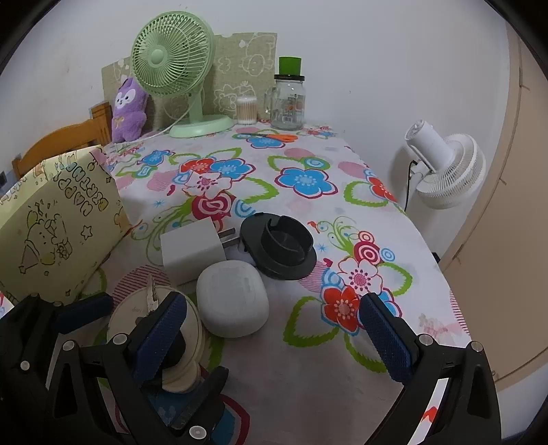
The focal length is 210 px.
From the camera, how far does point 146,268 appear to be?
156mm

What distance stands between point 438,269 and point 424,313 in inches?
2.43

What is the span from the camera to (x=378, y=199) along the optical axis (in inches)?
9.78

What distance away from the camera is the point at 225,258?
151mm

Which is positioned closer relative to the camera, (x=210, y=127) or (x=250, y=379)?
(x=250, y=379)

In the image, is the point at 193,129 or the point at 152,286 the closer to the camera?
the point at 152,286

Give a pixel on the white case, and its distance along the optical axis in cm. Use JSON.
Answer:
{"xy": [233, 302], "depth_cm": 11.9}

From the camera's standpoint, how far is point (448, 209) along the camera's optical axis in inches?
30.80

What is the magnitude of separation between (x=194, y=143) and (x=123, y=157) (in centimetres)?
17.8

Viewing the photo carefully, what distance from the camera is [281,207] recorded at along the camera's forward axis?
22.2 cm

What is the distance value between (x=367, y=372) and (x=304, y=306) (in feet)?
0.211

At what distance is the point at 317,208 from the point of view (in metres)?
0.224

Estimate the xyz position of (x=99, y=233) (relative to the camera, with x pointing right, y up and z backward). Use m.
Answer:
(-0.159, 0.000, -0.146)

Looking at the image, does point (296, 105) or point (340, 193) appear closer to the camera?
point (340, 193)

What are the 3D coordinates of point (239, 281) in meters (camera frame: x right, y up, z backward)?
(-0.021, -0.030, -0.129)

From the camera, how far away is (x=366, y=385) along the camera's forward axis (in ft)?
0.310

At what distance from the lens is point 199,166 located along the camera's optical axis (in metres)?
0.302

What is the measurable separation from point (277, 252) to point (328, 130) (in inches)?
18.23
